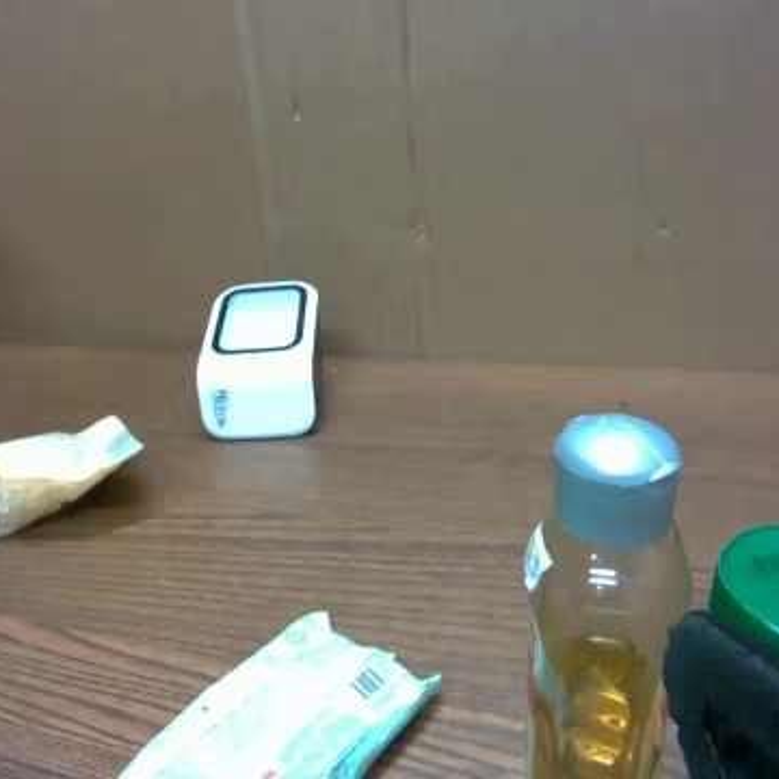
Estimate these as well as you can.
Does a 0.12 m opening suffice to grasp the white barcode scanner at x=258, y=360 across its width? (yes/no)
Yes
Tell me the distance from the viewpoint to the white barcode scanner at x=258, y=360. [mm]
Roughly 527 mm
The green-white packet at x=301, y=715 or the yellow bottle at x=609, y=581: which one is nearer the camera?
The yellow bottle
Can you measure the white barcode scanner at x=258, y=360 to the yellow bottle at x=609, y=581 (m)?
Roughly 0.376 m
